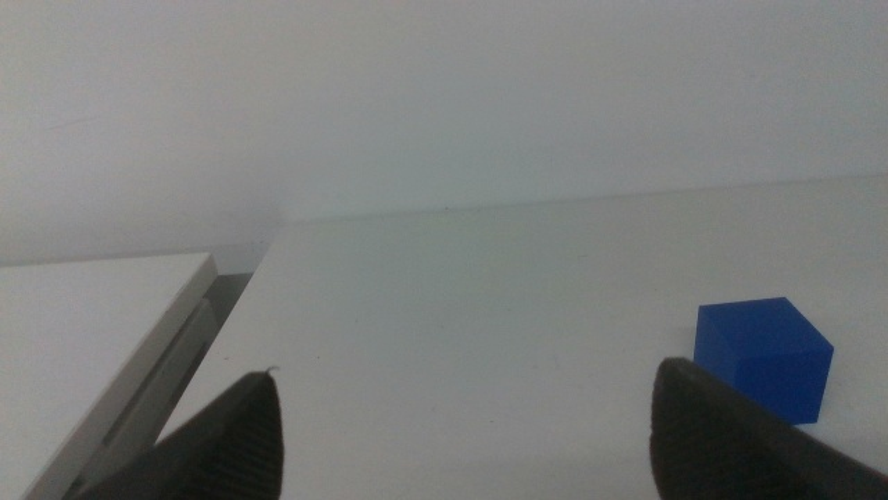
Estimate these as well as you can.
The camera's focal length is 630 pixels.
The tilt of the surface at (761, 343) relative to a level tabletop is 1 degree.
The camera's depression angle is 28 degrees.
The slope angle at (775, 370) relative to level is 89 degrees.
